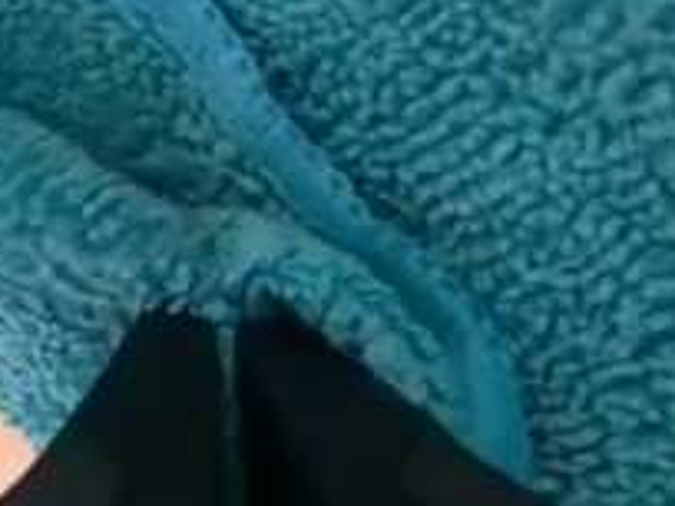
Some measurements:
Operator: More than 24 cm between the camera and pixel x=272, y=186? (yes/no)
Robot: No.
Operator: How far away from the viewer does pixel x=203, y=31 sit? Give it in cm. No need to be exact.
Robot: Approx. 11 cm.
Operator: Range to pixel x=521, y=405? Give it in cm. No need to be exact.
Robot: Approx. 10 cm.
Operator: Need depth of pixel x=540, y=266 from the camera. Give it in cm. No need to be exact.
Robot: Approx. 9 cm.
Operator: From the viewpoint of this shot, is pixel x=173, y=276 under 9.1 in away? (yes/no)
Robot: Yes.
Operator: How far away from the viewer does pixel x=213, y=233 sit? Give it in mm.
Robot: Approx. 106 mm.
